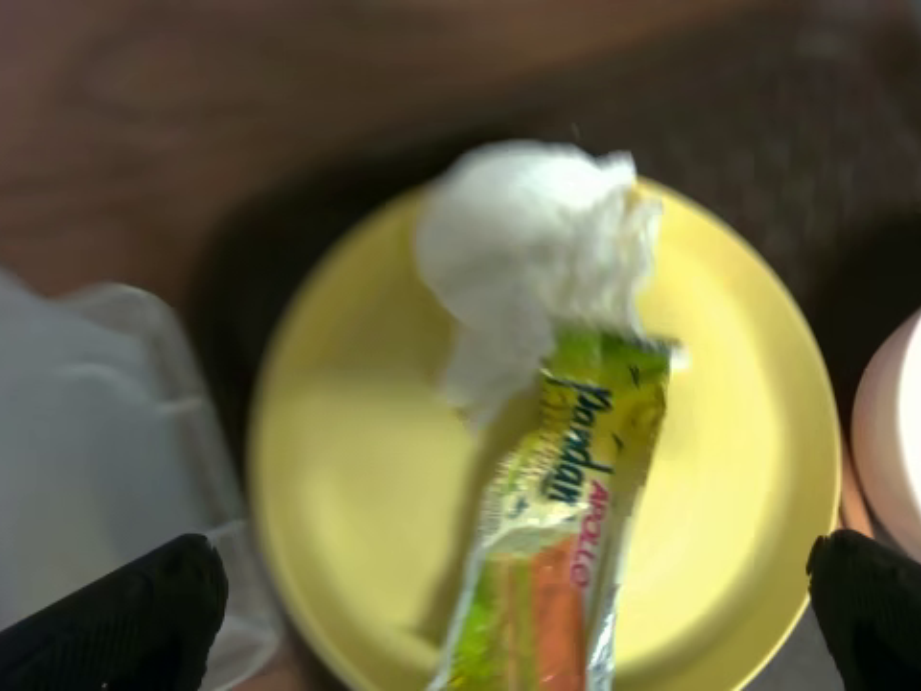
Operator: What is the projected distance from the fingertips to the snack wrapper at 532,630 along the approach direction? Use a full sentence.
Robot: Along the gripper's pointing direction, the snack wrapper at 532,630 lies ahead of the fingertips by 0.064m.
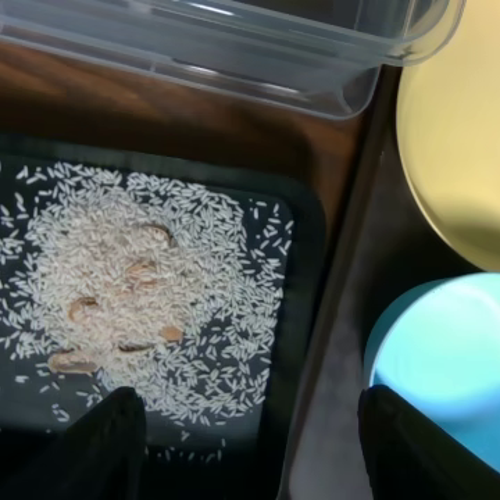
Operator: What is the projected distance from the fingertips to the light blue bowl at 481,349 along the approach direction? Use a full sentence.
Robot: Along the gripper's pointing direction, the light blue bowl at 481,349 lies ahead of the fingertips by 0.147m.
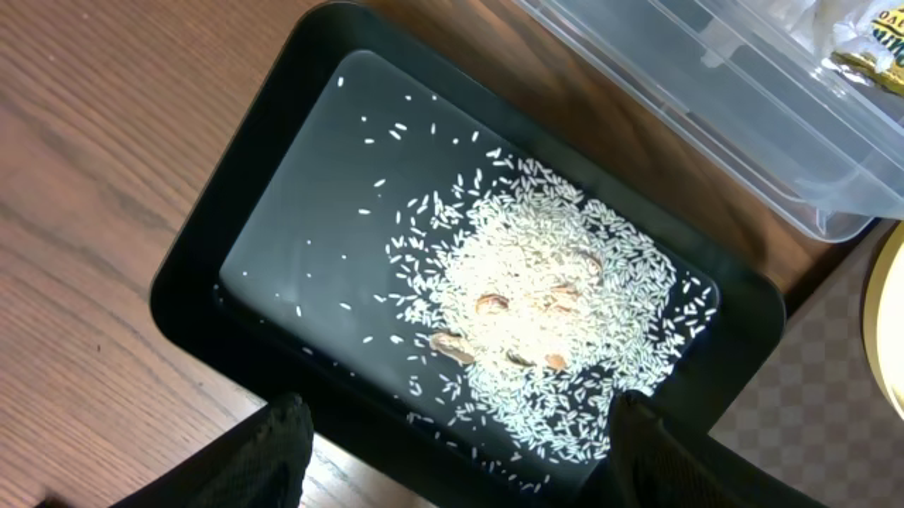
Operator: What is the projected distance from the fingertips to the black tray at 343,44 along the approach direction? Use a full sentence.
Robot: Along the gripper's pointing direction, the black tray at 343,44 lies ahead of the fingertips by 0.187m.
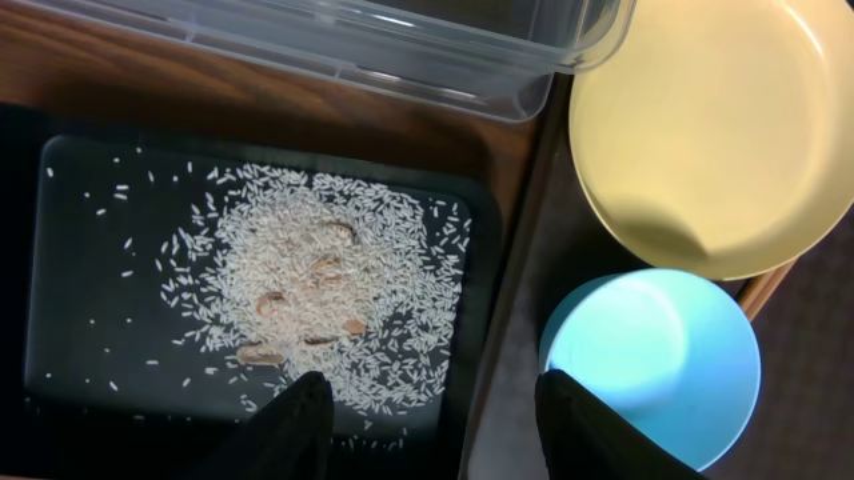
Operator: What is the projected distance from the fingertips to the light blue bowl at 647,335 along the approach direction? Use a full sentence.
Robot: Along the gripper's pointing direction, the light blue bowl at 647,335 lies ahead of the fingertips by 0.147m.
